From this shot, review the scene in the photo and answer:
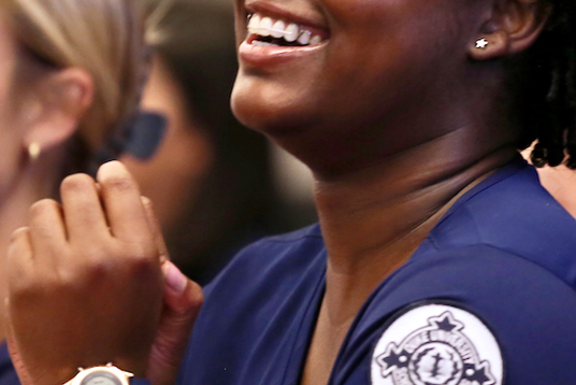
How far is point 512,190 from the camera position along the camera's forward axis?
7.11ft

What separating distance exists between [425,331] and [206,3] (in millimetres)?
3859

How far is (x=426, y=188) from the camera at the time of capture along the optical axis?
222 centimetres

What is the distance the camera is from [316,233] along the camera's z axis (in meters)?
2.60

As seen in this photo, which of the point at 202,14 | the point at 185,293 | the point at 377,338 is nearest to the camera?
the point at 377,338

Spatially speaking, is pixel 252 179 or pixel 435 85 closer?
pixel 435 85

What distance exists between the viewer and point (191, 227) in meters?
5.56

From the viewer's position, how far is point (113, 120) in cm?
339

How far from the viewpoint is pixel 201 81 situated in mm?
5616

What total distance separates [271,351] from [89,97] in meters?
0.97

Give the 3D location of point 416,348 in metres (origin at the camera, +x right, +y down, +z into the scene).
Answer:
(0.08, 0.10, 1.88)

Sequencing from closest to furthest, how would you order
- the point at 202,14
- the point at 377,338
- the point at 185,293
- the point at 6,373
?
the point at 377,338 < the point at 185,293 < the point at 6,373 < the point at 202,14

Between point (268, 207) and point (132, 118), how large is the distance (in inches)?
96.2

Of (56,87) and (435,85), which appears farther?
(56,87)

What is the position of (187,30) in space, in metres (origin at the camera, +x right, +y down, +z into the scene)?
(-0.20, -0.31, 5.52)

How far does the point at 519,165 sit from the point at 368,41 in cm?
21

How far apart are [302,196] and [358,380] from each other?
23.7ft

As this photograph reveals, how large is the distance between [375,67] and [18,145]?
3.96 ft

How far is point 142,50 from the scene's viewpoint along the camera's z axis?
11.5ft

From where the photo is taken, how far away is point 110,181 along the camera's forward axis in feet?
7.18

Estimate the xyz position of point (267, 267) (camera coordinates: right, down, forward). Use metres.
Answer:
(-0.02, 0.07, 2.60)

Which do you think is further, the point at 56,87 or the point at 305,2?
the point at 56,87

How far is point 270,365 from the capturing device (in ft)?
7.73
